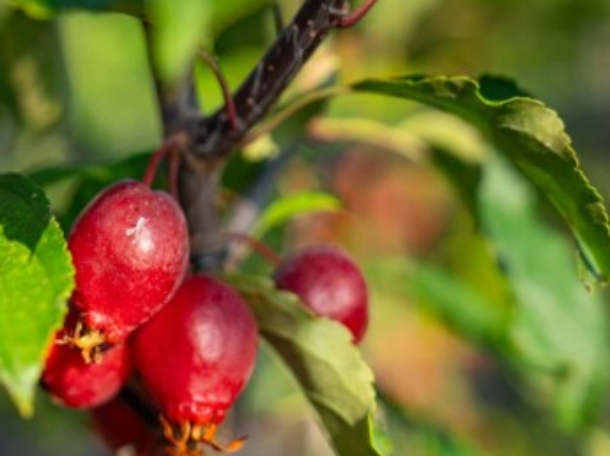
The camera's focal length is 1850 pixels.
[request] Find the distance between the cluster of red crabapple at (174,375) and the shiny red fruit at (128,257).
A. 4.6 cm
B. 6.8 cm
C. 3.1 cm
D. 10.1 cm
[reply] C. 3.1 cm
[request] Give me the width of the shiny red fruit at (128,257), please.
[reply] 2.1 cm.
